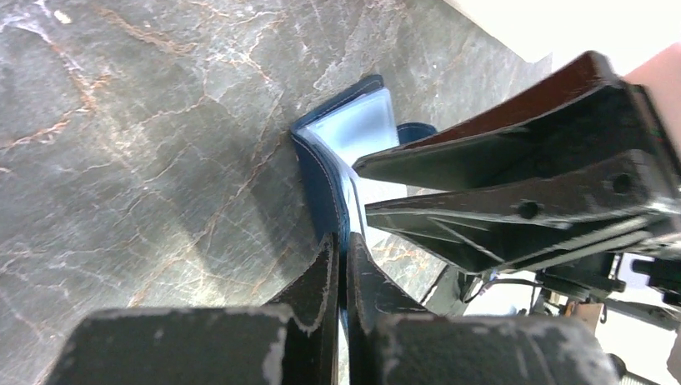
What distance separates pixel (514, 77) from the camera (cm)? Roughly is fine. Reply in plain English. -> Measured from the camera, pixel (514, 77) is 43 cm away.
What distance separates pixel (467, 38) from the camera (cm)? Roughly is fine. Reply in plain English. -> Measured from the camera, pixel (467, 38) is 31 cm away.
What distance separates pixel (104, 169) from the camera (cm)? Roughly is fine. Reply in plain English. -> Measured from the camera, pixel (104, 169) is 12 cm away.
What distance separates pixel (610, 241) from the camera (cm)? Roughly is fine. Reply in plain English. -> Measured from the camera, pixel (610, 241) is 15 cm away.
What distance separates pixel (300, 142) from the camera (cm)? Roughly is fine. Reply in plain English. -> Measured from the camera, pixel (300, 142) is 18 cm away.
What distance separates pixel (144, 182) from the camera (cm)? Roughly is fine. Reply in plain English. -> Measured from the camera, pixel (144, 182) is 13 cm away.
